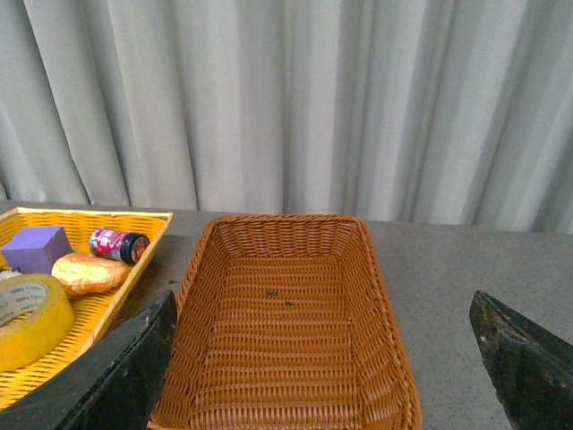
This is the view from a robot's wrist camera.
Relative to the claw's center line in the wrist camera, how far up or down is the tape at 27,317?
down: 223 mm
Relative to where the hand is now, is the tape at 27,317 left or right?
left
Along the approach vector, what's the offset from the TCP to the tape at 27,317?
210 mm
